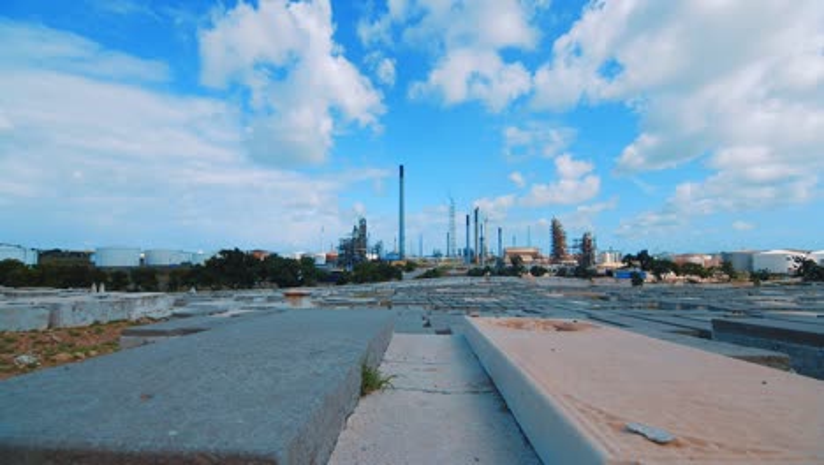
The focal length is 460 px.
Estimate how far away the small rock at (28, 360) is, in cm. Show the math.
Endpoints: (13, 360), (39, 360)
True span ≈ 37.1 cm
Apparent span = 39 − 13 = 26 px
Depth = focal length × true span / apparent span = 460 × 37.1 / 26 = 656.4 cm
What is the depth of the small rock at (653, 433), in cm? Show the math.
Endpoints: (625, 427), (675, 440)
True span ≈ 18.3 cm
Apparent span = √((675 − 625)² + (440 − 427)²) = 52 px
Depth = focal length × true span / apparent span = 460 × 18.3 / 52 = 161.9 cm
